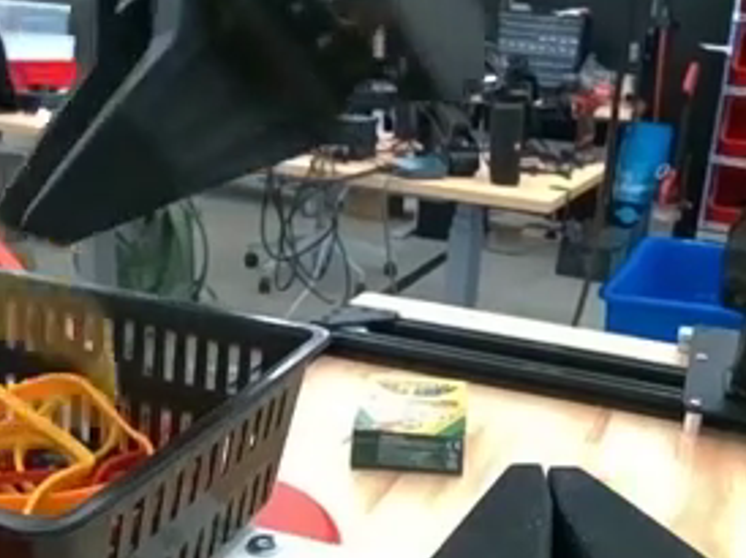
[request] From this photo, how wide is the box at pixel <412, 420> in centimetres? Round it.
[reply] 7
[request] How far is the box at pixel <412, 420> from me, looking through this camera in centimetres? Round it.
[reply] 58
